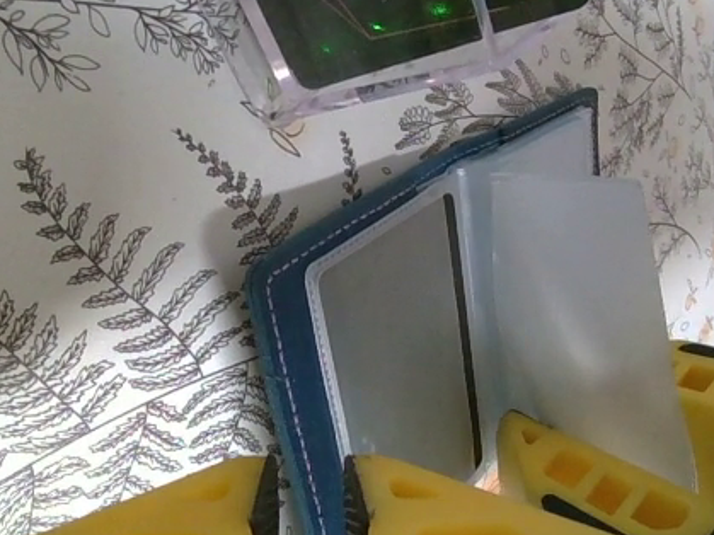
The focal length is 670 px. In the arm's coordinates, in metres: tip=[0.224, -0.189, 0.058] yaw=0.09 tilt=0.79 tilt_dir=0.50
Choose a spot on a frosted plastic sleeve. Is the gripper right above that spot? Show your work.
Frosted plastic sleeve: at (566, 259)
Spot straight below the gripper: (145, 393)
Error right in the image ≈ 0.105 m
Error up in the image ≈ 0.016 m
Image right, in the arm's axes = (cos(yaw), sin(yaw)) = (cos(0.09), sin(0.09)) = (0.996, 0.090)
Image up, in the arm's axes = (-sin(yaw), cos(yaw)) = (-0.090, 0.996)
Move = error right × image right + error up × image up = 0.105 × (0.996, 0.090) + 0.016 × (-0.090, 0.996) = (0.103, 0.025) m
Target = tip + move = (0.224, -0.189) + (0.103, 0.025) = (0.327, -0.164) m
Length of the move = √(0.103² + 0.025²) = 0.106 m
Lined up (within 0.02 m)? 0.106 ≥ 0.02, so no
